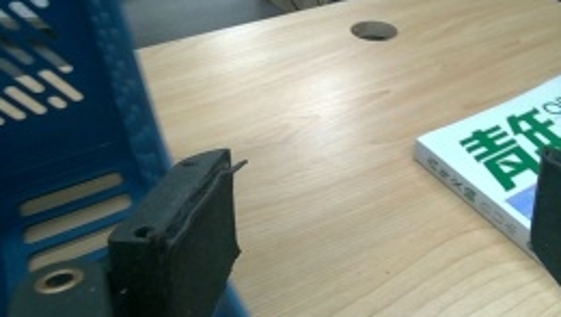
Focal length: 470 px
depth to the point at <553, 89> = 34.5 cm
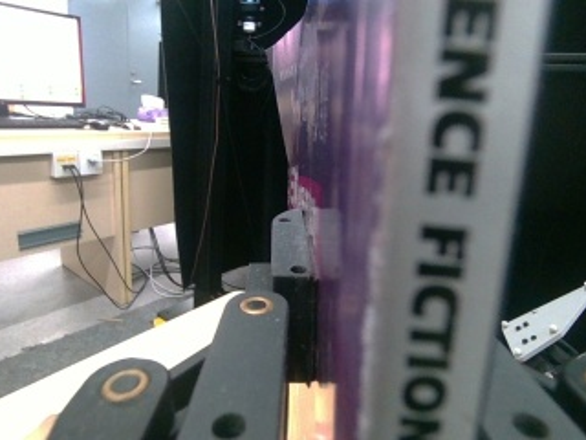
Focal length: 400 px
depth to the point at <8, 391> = 115.0 cm
